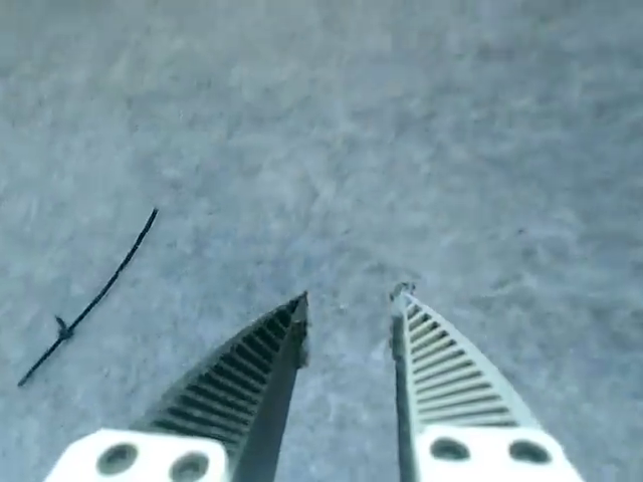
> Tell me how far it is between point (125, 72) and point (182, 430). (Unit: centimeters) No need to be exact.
23 cm.
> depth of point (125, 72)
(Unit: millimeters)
255 mm.
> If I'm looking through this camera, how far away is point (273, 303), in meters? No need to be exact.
0.20 m.
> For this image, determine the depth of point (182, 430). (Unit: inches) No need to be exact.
3 in.
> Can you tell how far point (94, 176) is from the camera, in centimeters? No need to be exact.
24 cm.
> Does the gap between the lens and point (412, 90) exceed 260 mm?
Nope.
